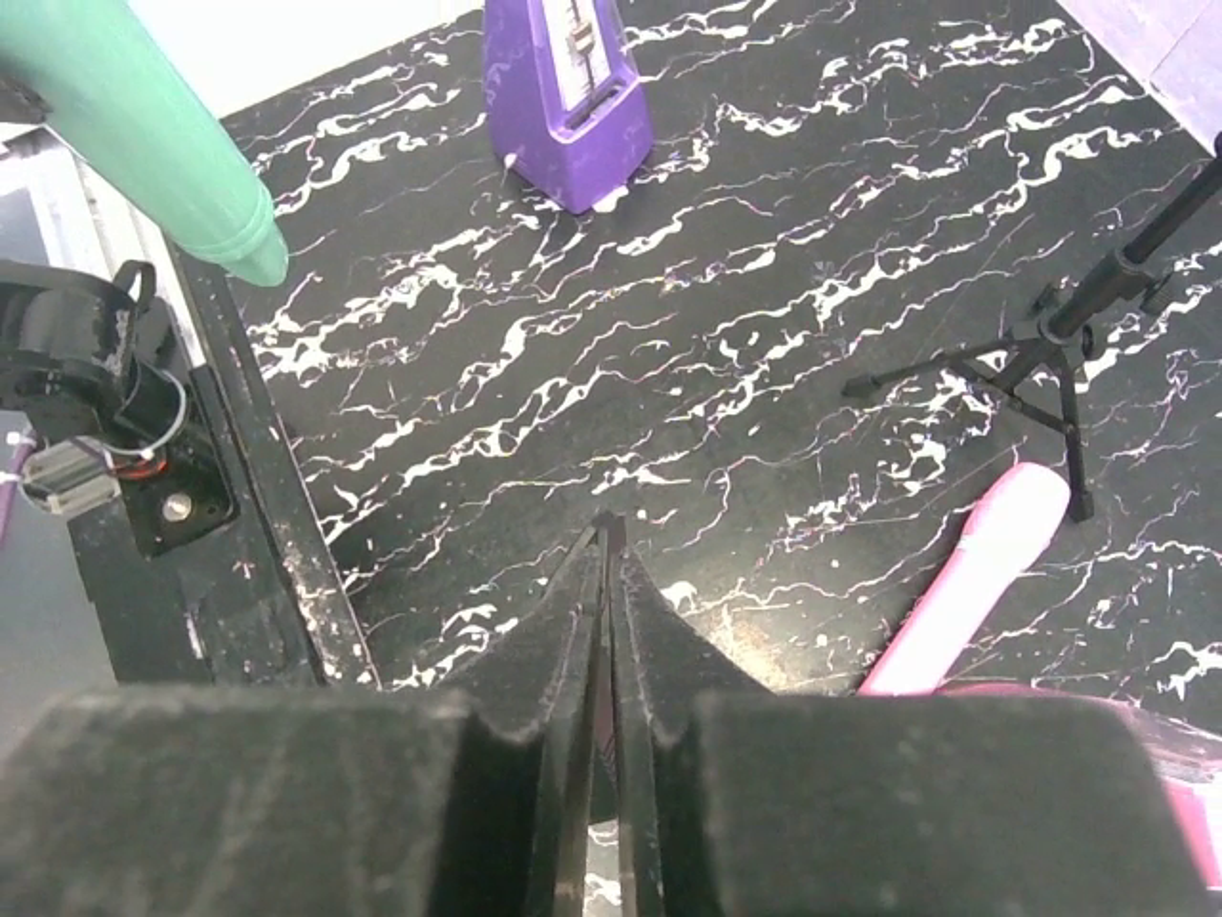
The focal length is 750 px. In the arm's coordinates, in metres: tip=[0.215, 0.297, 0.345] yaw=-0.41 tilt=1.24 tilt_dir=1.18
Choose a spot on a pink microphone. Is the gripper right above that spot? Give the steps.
Pink microphone: at (1016, 516)
Where the gripper would land: (645, 697)
Error right in the image ≈ 0.219 m
Error up in the image ≈ 0.095 m
Image right, in the arm's axes = (cos(yaw), sin(yaw)) = (cos(-0.41), sin(-0.41)) = (0.917, -0.399)
Image up, in the arm's axes = (-sin(yaw), cos(yaw)) = (0.399, 0.917)
Move = error right × image right + error up × image up = 0.219 × (0.917, -0.399) + 0.095 × (0.399, 0.917) = (0.239, 0.000) m
Goal = tip + move = (0.215, 0.297) + (0.239, 0.000) = (0.454, 0.297) m
Length of the move = √(0.239² + 0.000²) = 0.239 m
Lined up (within 0.02 m)? 0.239 ≥ 0.02, so no
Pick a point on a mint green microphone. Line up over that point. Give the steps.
Mint green microphone: at (121, 104)
Where the gripper would land: (645, 697)
Error right in the image ≈ -0.104 m
Error up in the image ≈ 0.097 m
Image right, in the arm's axes = (cos(yaw), sin(yaw)) = (cos(-0.41), sin(-0.41)) = (0.917, -0.399)
Image up, in the arm's axes = (-sin(yaw), cos(yaw)) = (0.399, 0.917)
Move = error right × image right + error up × image up = -0.104 × (0.917, -0.399) + 0.097 × (0.399, 0.917) = (-0.057, 0.130) m
Goal = tip + move = (0.215, 0.297) + (-0.057, 0.130) = (0.158, 0.427) m
Length of the move = √((-0.057)² + 0.130²) = 0.142 m
Already lined up (within 0.02 m)? 0.142 ≥ 0.02, so no
